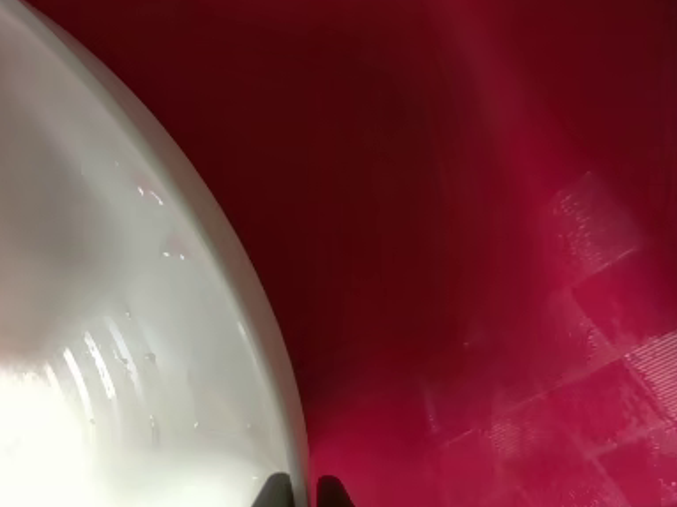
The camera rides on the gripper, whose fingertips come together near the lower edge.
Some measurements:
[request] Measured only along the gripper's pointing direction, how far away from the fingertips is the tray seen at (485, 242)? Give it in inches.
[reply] about 0.4 inches
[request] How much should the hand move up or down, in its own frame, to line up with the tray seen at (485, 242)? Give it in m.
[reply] up: 0.042 meters
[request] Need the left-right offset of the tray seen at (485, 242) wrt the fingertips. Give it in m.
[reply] right: 0.028 meters
